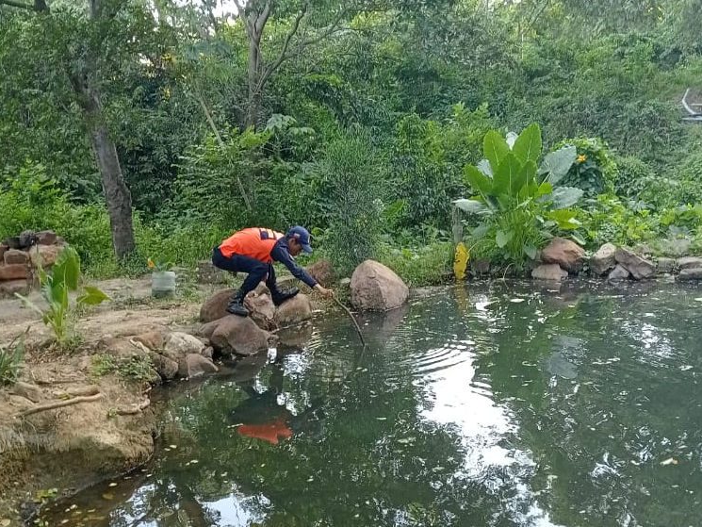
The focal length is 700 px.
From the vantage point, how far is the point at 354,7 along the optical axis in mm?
12168

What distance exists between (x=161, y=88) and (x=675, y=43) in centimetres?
1429

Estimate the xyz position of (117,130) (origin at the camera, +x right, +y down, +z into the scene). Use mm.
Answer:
(-2981, -1695, 8918)

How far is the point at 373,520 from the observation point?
13.4 feet

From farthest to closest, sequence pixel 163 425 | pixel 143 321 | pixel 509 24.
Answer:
1. pixel 509 24
2. pixel 143 321
3. pixel 163 425

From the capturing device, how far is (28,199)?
1080cm

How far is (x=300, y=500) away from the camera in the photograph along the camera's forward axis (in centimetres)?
435

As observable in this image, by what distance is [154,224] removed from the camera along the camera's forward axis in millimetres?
13341

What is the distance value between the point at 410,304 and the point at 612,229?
3.99 metres

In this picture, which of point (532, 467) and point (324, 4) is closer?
point (532, 467)

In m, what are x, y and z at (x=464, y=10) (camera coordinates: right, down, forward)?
(2.54, -5.67, 15.86)

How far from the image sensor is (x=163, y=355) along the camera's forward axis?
6.54 meters

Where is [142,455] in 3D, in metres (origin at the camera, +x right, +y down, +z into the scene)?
(-1.46, 1.35, 4.90)

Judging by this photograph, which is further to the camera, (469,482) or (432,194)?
(432,194)

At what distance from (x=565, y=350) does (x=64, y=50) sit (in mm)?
6589

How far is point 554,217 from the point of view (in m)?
10.6

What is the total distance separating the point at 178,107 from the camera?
45.2ft

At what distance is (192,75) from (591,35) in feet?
42.2

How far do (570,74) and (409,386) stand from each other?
14.1 m

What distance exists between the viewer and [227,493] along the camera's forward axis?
14.7 feet

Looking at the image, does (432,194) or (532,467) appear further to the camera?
(432,194)

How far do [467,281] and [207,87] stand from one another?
5.96 m

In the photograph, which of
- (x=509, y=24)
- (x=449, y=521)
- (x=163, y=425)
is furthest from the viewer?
(x=509, y=24)
